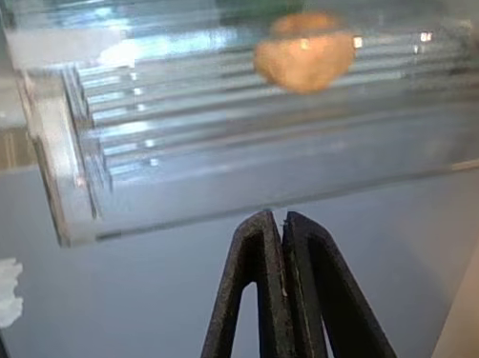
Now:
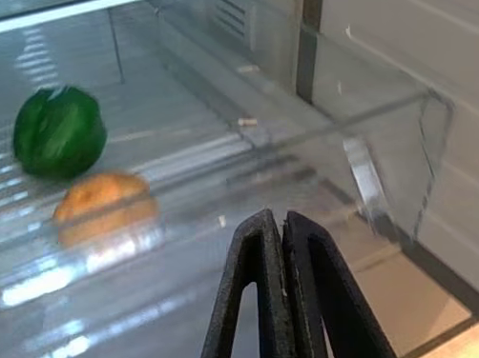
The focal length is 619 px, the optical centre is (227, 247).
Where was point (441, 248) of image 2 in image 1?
out of view
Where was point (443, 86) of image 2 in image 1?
out of view
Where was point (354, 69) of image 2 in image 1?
out of view
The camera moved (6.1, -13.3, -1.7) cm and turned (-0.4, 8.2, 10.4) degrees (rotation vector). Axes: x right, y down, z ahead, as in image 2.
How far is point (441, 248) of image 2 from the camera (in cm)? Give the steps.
Same point in image 1: out of view, so can't triangulate
Depth ≈ 51.2 cm
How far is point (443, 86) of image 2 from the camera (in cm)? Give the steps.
Same point in image 1: out of view, so can't triangulate
Depth ≈ 44.5 cm
